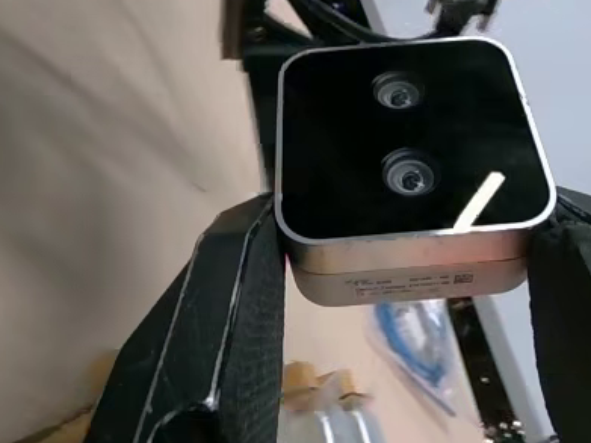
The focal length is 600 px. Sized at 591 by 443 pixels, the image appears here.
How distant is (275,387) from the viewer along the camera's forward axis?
0.284 ft

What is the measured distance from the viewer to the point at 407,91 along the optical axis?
0.103m

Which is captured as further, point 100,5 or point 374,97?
point 100,5

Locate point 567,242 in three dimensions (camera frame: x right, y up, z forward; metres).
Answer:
(0.036, -0.003, 0.076)

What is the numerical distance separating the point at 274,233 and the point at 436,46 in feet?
0.152

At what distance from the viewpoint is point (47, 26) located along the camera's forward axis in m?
0.244

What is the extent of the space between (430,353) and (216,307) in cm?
42.5

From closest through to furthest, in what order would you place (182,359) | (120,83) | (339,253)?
(182,359), (339,253), (120,83)

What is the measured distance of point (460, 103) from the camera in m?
0.099

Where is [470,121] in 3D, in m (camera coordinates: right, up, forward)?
(0.029, 0.017, 0.097)

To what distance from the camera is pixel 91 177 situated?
0.225m

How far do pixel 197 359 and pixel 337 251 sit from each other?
0.106 feet

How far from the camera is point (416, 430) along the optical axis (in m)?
0.418

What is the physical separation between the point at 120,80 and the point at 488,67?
0.679 feet

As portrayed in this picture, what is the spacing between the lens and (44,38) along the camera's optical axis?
23.9 centimetres

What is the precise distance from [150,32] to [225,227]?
10.28 inches

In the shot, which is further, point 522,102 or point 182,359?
point 522,102

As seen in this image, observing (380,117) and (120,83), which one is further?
(120,83)

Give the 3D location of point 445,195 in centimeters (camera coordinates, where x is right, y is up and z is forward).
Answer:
(2.3, 0.4, 9.0)

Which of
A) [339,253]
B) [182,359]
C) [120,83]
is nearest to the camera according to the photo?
[182,359]

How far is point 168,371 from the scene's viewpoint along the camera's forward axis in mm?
66

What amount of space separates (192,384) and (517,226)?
50 mm

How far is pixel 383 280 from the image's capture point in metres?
0.098
